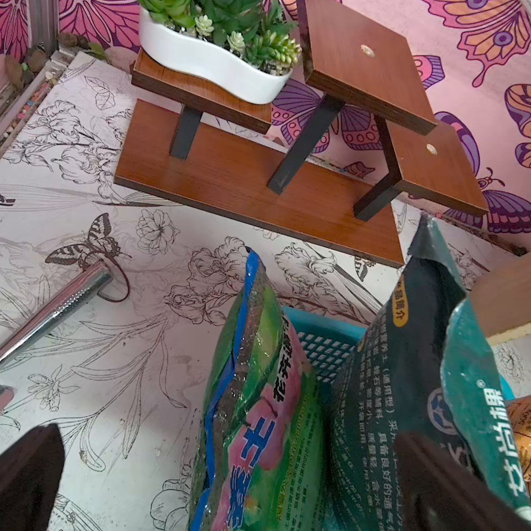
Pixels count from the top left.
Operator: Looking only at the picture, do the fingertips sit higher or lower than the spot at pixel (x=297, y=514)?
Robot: The fingertips are higher in the picture.
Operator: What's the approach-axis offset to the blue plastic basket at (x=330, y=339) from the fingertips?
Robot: Roughly 207 mm ahead of the tips.
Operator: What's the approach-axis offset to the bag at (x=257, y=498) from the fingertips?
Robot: Roughly 65 mm ahead of the tips.
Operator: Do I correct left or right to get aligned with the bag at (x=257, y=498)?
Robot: Right!
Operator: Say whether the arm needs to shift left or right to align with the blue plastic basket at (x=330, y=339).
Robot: Going by the photo, right.
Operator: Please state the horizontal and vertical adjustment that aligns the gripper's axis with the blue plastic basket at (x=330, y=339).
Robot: Move the gripper 99 mm to the right and 141 mm down.
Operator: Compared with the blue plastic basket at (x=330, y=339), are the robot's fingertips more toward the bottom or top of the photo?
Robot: The robot's fingertips are nearer the bottom of the photo than the blue plastic basket at (x=330, y=339).
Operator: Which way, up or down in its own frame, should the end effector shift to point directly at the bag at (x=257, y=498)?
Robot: For pointing at the bag at (x=257, y=498), the required vertical shift in the tool frame is down.
